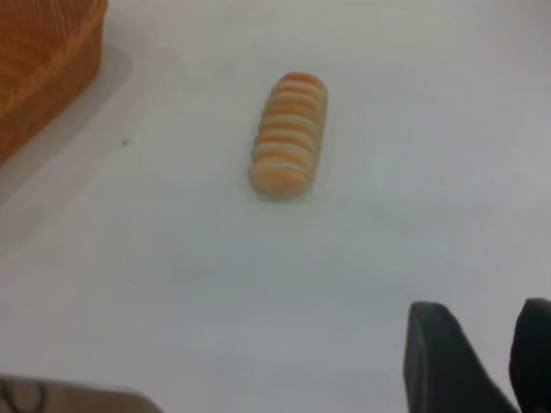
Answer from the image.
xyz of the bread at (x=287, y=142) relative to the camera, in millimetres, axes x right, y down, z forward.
[16, -65, 496]
